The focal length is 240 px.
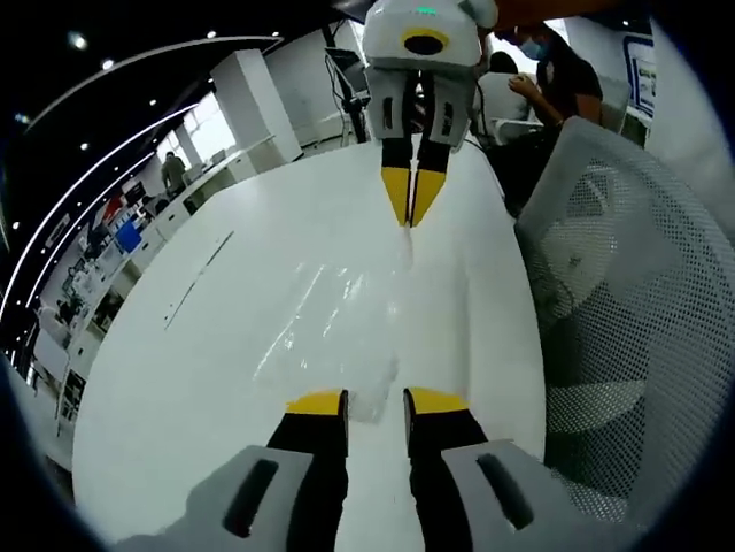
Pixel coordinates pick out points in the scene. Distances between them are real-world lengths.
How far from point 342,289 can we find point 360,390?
12.7 cm

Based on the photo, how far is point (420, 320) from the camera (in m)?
0.230

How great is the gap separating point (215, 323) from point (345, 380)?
9.53 inches

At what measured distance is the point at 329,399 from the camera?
92 mm

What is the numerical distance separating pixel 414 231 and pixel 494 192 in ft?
0.531

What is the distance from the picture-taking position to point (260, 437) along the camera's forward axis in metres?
0.179

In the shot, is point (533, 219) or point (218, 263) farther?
point (218, 263)

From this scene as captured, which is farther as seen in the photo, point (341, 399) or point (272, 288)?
point (272, 288)

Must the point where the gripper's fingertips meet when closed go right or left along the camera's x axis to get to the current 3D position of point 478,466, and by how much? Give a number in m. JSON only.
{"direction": "right", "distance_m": 0.032}

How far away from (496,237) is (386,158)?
187 mm

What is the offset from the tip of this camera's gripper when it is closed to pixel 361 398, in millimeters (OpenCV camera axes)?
(-8, 54, 67)

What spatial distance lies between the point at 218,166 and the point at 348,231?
141.75 inches

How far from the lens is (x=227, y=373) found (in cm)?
24.2

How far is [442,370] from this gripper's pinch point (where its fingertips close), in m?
0.093

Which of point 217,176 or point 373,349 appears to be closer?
point 373,349

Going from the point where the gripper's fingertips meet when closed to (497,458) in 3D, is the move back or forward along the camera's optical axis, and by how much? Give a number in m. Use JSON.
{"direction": "back", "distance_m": 0.076}

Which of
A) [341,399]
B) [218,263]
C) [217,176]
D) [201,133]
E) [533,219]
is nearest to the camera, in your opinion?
[341,399]

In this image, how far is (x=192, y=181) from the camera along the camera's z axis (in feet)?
10.428

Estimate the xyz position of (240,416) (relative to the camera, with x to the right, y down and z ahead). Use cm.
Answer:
(-14.2, 14.9, 19.8)

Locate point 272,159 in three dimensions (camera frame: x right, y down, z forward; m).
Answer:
(-1.682, -1.949, 3.454)

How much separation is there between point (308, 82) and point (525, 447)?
536.1cm

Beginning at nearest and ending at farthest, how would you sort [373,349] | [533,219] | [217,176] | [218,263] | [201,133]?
[373,349], [533,219], [218,263], [217,176], [201,133]

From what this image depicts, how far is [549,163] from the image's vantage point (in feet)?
0.680

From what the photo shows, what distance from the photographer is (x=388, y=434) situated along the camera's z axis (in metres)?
0.163

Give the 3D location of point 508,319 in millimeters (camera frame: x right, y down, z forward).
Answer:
(126, 40, 201)

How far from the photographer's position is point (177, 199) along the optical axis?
211.2cm

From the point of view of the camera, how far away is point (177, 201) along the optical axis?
1945 millimetres
